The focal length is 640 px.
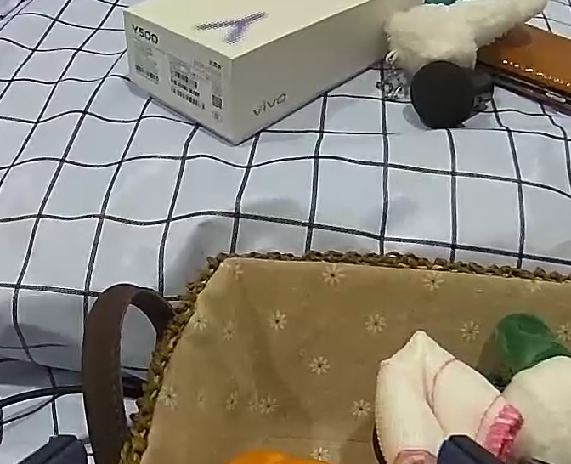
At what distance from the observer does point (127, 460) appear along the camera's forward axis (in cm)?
17.3

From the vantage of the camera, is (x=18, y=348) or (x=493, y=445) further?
(x=18, y=348)

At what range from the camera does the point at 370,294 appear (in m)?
0.287

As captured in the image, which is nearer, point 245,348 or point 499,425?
point 499,425

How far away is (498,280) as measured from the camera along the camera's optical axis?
0.283 metres

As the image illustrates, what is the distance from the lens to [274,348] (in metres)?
0.294

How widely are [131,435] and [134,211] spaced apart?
0.139m

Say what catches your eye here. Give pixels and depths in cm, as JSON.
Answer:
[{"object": "woven basket", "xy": [345, 266], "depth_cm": 28.5}, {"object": "black pompom", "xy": [443, 95], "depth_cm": 34.0}, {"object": "white phone box", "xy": [272, 37], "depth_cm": 31.4}, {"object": "folded white-and-pink cloth", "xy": [421, 397], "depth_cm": 23.6}]

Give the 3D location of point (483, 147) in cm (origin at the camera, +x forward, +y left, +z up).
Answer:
(31.8, -10.3, 4.5)

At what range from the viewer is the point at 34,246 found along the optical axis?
0.949ft

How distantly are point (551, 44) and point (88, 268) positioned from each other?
12.88 inches

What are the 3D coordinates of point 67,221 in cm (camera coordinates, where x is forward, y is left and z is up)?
(29.6, 10.6, 0.7)

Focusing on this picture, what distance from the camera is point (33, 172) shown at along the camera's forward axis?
0.320 meters

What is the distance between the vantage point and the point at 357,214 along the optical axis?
0.294 m

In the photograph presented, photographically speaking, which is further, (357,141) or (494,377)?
(357,141)

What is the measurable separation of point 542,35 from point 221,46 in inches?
9.24

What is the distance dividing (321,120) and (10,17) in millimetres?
262

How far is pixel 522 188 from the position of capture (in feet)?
0.996
